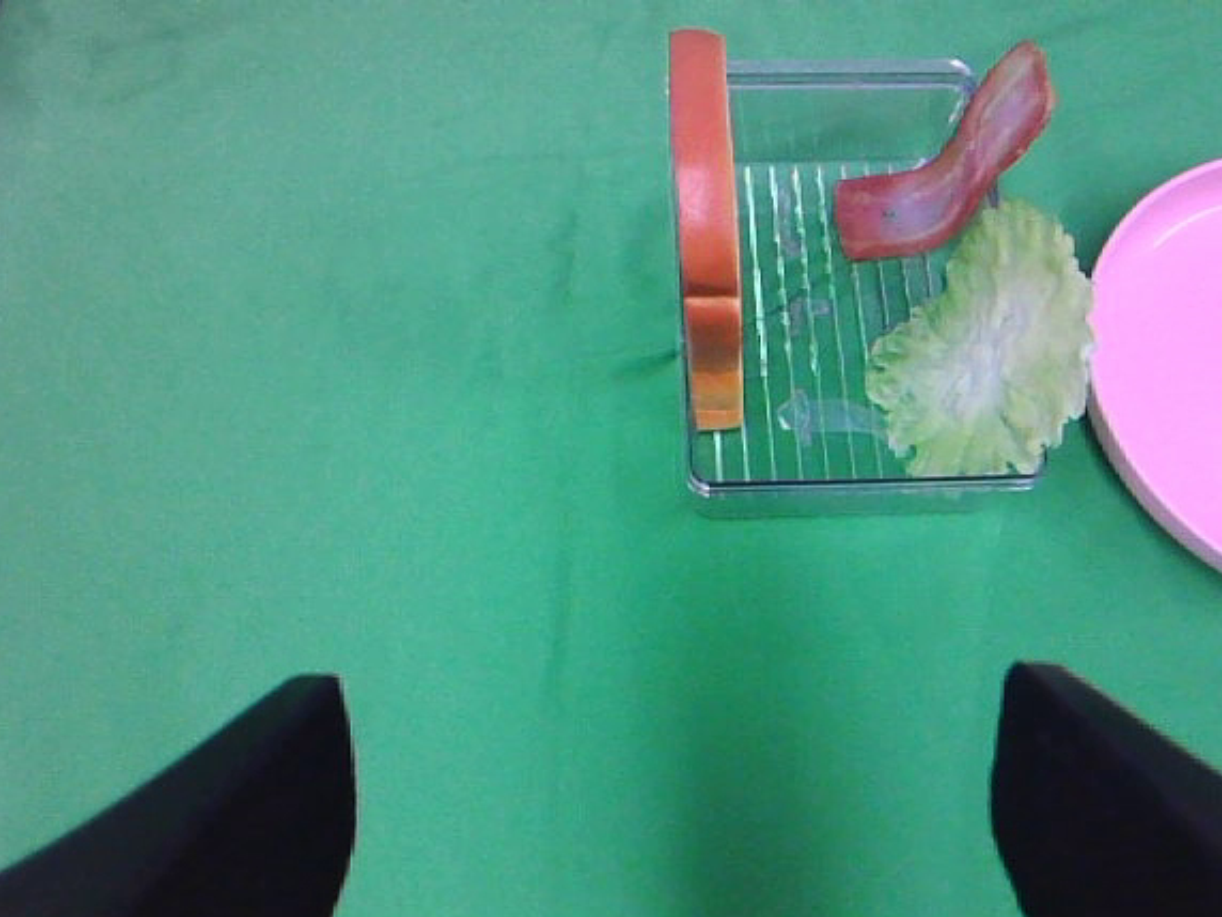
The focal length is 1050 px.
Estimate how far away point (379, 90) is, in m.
0.496
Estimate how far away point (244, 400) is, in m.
0.434
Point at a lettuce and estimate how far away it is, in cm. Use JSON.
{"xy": [977, 383], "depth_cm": 42.4}
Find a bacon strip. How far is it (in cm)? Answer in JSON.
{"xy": [891, 214], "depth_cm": 47.9}
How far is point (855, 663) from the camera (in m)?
0.407
